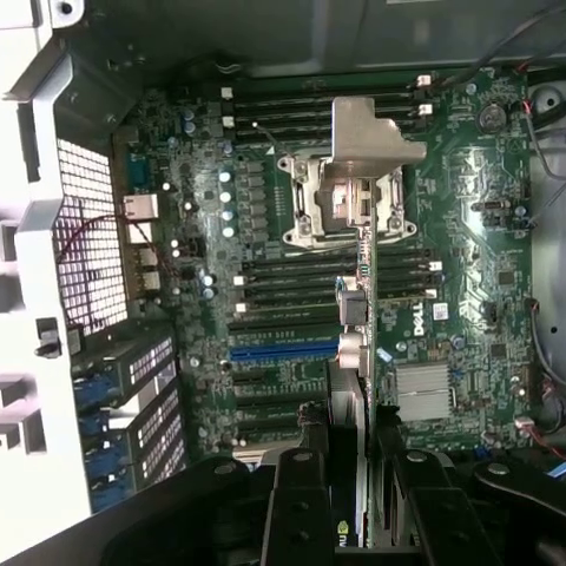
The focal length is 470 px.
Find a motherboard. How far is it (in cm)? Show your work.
Location: (245, 247)
Endpoints: (129, 271), (530, 257)
Apparent span = √((530 − 129)² + (271 − 257)²) = 401 px
Real span ≈ 30.7 cm
Depth = focal length × real span ÷ apparent span = 470 × 30.7 ÷ 401 = 36.0 cm
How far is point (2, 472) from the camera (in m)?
0.395
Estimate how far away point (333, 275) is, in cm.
36.2
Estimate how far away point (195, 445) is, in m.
0.378
